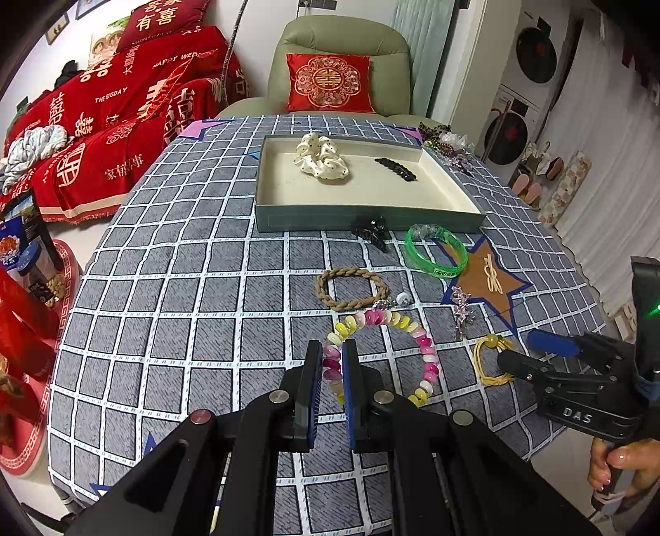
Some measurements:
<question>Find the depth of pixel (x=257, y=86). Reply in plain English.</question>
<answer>About 132.0 centimetres.</answer>
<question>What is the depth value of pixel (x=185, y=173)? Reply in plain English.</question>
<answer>That's 32.7 centimetres.</answer>
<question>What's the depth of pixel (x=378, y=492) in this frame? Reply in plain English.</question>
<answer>It's about 12.5 centimetres away.</answer>
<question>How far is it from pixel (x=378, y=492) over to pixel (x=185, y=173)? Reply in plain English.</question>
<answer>Around 45.5 centimetres, point to point.</answer>
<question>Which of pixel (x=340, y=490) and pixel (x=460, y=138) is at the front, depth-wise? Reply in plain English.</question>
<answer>Pixel (x=340, y=490), I think.</answer>
